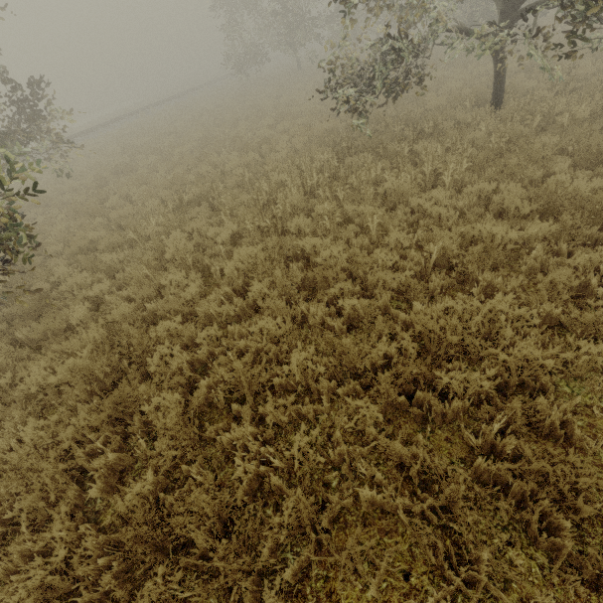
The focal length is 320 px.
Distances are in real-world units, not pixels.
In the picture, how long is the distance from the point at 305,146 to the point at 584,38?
7.51 meters

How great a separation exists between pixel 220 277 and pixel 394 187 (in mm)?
4344

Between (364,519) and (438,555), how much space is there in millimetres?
700

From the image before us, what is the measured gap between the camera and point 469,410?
3.53 meters

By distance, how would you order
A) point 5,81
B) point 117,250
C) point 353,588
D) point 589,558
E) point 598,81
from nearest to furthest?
point 589,558, point 353,588, point 117,250, point 598,81, point 5,81

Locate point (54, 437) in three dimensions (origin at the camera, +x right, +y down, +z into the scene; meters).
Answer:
(-3.45, 1.90, 4.45)

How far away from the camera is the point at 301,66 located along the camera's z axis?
106 ft

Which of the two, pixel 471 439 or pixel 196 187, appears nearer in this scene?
pixel 471 439

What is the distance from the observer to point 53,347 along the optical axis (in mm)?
5613

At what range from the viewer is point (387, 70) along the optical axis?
28.6ft

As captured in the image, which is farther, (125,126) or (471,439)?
(125,126)

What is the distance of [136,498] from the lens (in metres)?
3.34

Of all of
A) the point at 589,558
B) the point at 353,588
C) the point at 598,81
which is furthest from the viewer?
the point at 598,81

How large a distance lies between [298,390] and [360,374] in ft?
2.92

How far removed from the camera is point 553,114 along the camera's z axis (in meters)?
8.42

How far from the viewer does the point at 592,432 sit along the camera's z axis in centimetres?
317

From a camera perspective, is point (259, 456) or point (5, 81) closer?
point (259, 456)

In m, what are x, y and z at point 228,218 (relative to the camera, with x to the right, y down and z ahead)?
(-1.79, -2.06, 7.87)

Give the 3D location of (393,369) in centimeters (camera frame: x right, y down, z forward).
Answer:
(110, 80, 376)

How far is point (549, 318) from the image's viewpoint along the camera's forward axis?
4.11 metres
